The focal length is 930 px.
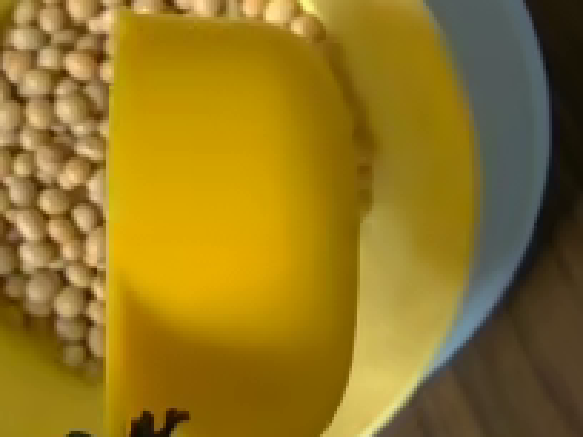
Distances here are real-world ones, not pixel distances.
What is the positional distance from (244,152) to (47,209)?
0.281 ft

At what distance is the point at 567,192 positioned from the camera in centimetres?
24.6

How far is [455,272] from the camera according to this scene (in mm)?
164

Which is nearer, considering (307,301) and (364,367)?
(307,301)

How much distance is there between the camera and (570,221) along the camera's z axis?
247 mm

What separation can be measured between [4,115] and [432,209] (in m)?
0.087

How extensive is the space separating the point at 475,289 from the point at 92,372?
0.272 feet

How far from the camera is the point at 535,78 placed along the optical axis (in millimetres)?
210

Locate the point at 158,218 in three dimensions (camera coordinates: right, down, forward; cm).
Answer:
(-1.6, 0.0, 11.0)

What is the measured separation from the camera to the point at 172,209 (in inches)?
4.36

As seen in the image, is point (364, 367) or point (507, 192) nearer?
point (364, 367)

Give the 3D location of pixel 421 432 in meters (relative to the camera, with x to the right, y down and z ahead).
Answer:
(0.032, 0.055, 0.255)

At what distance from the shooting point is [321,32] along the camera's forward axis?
7.60 inches

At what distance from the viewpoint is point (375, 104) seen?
0.189m

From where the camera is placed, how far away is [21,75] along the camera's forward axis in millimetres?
187

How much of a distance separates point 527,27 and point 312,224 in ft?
0.366

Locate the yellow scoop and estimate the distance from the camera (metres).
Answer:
(227, 232), 0.113 metres

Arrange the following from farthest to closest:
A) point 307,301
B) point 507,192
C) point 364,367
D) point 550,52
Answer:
point 550,52
point 507,192
point 364,367
point 307,301
